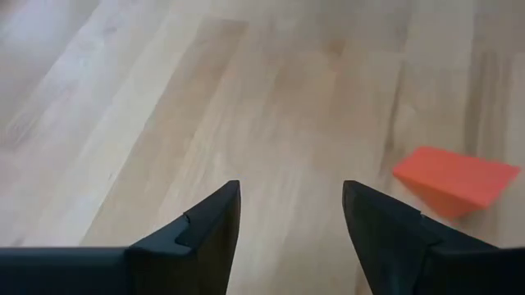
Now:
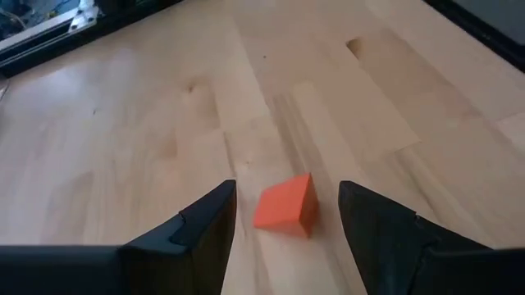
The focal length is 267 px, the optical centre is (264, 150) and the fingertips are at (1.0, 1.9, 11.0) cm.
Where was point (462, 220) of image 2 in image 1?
out of view
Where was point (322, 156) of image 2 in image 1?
[507, 150]
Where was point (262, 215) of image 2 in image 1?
[408, 169]
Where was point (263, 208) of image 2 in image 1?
[413, 163]
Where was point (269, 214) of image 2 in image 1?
[418, 172]
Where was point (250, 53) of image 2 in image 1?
out of view
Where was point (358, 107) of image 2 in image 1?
out of view
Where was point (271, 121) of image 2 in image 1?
[466, 80]
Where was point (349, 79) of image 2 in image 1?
out of view
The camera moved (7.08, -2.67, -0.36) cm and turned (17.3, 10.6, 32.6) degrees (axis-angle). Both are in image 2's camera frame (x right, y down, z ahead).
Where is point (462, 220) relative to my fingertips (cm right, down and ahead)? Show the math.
Match in image 1: out of view, so can't triangulate
Estimated depth ~ 15.5 cm
Right of the camera ~ 11.7 cm
Down from the camera ~ 4.1 cm
From the fingertips = (right, down, depth) - fingertips = (11.7, 4.1, 15.5) - (1.0, 1.9, 11.0) = (10.7, 2.2, 4.5) cm
Between the fingers? no
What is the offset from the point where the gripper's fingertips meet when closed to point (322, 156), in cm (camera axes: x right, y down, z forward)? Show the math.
Match in image 1: (507, 150)
Lens distortion: small
Corrected for the turn = (507, 150) rotated by (-17.3, -10.6, -32.6) degrees = (416, 122)
Disparity in x = 416 - 322 = 94 px
Pixels from centre = 416 - 264 = 152 px
Depth = (focal length * move right - pixels from centre * move ahead) / disparity = (267 * 7.08 - 152 * (-0.36)) / 94 = (1890.36 - (-54.72)) / 94 = 1945.08 / 94 = 20.7 cm
Right of the camera = (x - centre x) * depth / focal length = (322 - 264) * 20.7 / 267 = 4.5 cm
Down from the camera = (y - centre y) * depth / focal length = (156 - 150) * 20.7 / 267 = 0.5 cm
From the fingertips = (right, down, depth) - fingertips = (4.5, 0.5, 20.7) - (1.0, 1.9, 11.0) = (3.5, -1.4, 9.7) cm
Between the fingers? no
